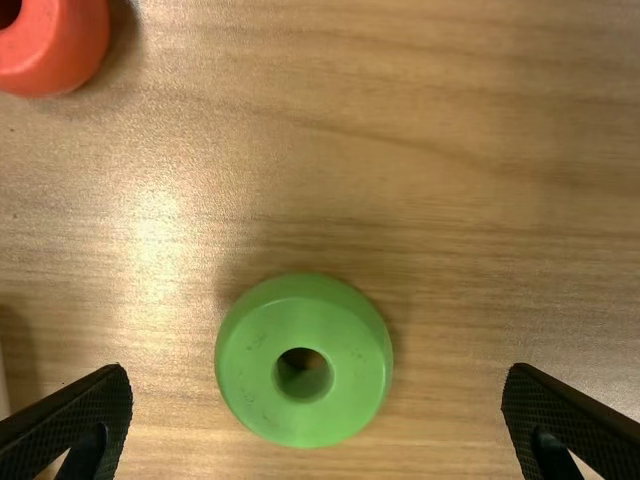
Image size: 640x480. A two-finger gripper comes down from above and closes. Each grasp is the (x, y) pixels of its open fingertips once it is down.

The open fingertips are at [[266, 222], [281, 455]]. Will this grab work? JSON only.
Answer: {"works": true}

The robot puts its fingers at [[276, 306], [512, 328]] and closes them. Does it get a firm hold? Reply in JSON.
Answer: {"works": false, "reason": "finger_hits_object"}

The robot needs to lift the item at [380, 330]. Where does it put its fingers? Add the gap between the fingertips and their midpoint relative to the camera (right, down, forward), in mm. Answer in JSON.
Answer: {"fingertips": [[191, 333], [421, 360]], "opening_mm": 74, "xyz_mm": [-2, 34, 124]}

